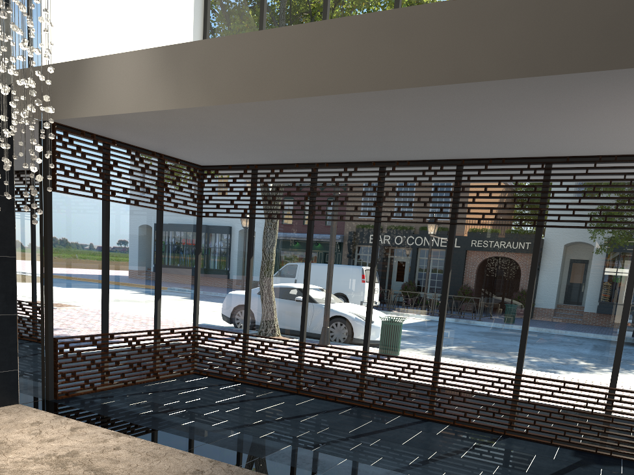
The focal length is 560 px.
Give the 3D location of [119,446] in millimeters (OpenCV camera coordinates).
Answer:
(-1642, 1698, 4372)

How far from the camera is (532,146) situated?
5367 millimetres

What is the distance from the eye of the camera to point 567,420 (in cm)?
532

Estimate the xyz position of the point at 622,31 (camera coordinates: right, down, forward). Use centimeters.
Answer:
(169, -110, 347)

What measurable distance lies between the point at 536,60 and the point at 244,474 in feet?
11.0

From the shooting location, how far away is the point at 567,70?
3.58 meters

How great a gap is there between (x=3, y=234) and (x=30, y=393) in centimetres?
160

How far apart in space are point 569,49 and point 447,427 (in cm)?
375

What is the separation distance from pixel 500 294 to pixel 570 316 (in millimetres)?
710

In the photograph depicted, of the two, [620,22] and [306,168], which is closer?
[620,22]

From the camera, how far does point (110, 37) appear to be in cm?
665

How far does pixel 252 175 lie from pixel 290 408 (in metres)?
3.01

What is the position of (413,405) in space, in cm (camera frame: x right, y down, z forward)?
(110, 188, 616)

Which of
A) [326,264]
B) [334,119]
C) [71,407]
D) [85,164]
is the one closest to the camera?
[334,119]

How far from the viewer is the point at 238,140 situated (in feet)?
19.8

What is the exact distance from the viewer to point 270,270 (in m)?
7.24

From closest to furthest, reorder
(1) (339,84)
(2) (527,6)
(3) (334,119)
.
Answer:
(2) (527,6) < (1) (339,84) < (3) (334,119)

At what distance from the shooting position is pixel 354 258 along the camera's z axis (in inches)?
263

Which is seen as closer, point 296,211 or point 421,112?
point 421,112

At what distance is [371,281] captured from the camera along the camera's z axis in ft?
21.4

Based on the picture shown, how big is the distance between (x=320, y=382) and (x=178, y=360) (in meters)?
1.99

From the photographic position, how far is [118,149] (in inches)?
263

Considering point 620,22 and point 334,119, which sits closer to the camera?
point 620,22
